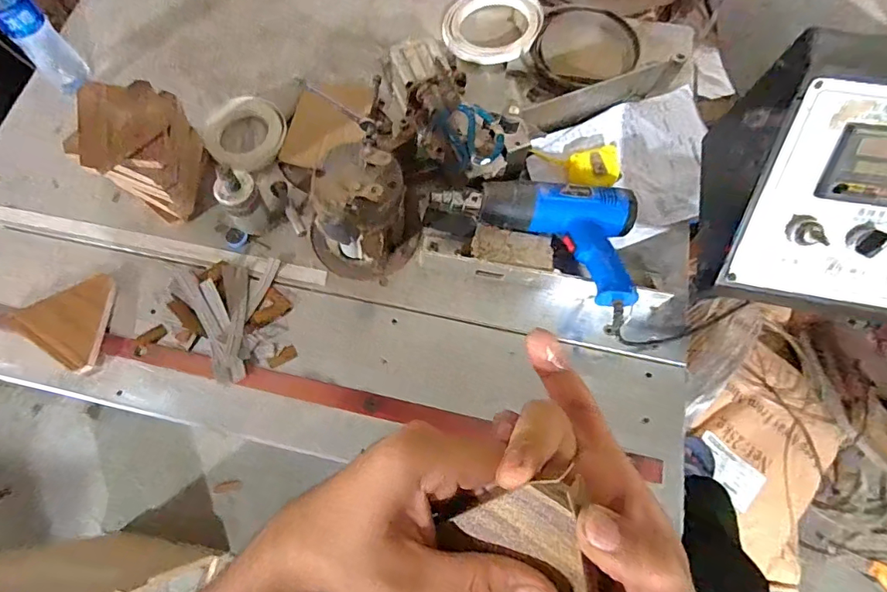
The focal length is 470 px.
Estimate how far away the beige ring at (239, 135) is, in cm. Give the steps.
Edge pixels: (202, 134), (285, 134)
Real size ≈ 13.7 cm
Size in the image = 285 - 202 = 83 px
Distance = focal length · real size / size in the image = 470 · 13.7 / 83 = 77.6 cm
